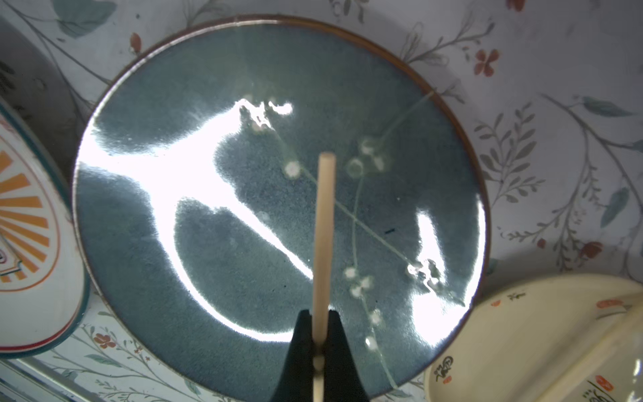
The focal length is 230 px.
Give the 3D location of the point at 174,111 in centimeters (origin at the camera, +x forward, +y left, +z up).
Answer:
(10.2, 6.6, 3.6)

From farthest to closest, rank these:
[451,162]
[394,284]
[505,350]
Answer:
[505,350]
[394,284]
[451,162]

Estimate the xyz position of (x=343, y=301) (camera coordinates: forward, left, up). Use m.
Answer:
(0.148, -0.016, -0.064)

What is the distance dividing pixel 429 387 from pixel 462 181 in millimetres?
142

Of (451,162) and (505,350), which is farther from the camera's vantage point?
(505,350)

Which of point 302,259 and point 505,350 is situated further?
point 505,350

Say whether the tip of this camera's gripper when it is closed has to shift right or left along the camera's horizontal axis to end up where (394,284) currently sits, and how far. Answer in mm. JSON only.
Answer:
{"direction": "right", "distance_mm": 46}

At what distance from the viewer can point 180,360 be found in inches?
5.93

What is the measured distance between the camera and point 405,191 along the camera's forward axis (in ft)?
0.383

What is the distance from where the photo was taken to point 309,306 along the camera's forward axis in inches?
5.90

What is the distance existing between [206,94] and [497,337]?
23.0 cm

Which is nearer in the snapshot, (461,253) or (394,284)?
(461,253)

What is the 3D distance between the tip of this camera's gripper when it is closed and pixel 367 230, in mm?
55

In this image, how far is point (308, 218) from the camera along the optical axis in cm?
13.1

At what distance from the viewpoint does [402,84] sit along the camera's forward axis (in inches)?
3.64

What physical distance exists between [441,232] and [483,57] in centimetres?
8.3

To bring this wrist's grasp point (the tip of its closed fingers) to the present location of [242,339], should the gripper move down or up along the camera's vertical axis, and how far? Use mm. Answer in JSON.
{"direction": "down", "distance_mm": 43}

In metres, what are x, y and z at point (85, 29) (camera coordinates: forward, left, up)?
(0.113, 0.118, 0.079)

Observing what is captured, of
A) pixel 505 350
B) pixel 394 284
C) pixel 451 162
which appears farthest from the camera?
pixel 505 350

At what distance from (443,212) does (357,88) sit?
0.233 ft

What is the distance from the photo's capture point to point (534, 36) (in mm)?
106

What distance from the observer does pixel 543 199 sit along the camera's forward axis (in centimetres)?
13.0

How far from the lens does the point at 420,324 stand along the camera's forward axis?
13.6 centimetres

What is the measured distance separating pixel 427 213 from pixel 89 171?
0.548 feet

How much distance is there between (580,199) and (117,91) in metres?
0.241

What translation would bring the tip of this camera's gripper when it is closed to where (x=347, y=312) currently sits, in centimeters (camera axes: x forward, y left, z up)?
(5.4, -1.9, -2.1)

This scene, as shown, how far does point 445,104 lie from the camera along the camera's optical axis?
9.4cm
